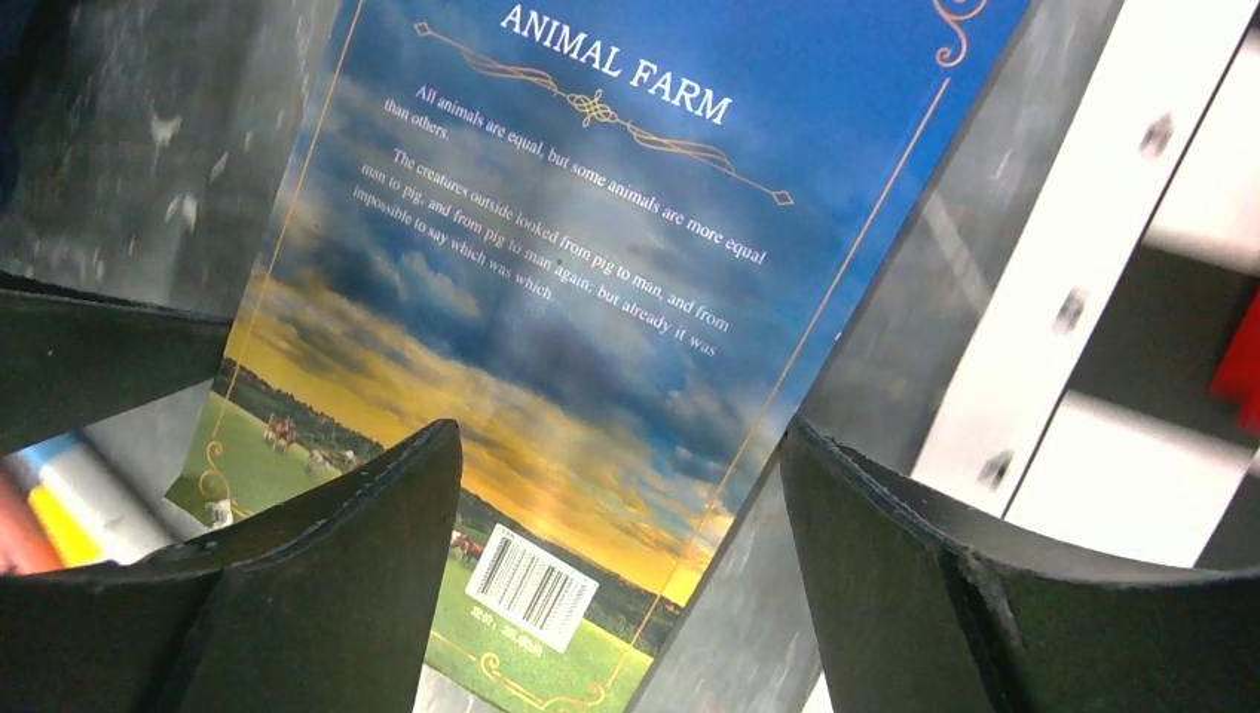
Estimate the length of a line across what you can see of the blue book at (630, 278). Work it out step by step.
Actual size ~ 14.9 cm
Edge pixels: (309, 96), (810, 381)
Size in the image = sqrt((810 - 309)**2 + (381 - 96)**2) = 576 px
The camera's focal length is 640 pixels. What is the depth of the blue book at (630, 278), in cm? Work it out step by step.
Depth = focal length * actual size / size in the image = 640 * 14.9 / 576 = 16.6 cm
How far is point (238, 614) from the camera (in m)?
0.06
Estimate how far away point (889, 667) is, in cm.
8.8
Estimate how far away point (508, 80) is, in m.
0.15
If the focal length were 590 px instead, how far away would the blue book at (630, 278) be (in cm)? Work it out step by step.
Depth = focal length * actual size / size in the image = 590 * 14.9 / 576 = 15.3 cm
